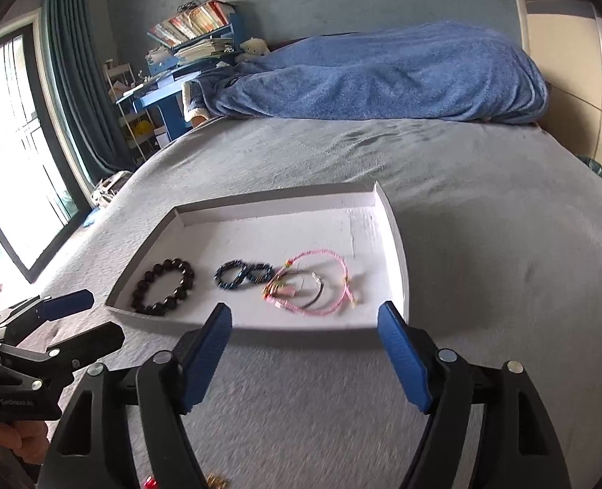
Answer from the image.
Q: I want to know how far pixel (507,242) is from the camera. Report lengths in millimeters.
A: 218 mm
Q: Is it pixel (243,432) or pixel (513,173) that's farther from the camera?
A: pixel (513,173)
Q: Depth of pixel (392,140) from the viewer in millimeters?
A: 487 mm
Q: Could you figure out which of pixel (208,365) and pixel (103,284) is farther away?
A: pixel (103,284)
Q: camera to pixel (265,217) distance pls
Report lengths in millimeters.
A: 330 mm
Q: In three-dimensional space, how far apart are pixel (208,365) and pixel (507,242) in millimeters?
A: 310 mm
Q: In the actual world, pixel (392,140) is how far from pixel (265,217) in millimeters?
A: 348 mm
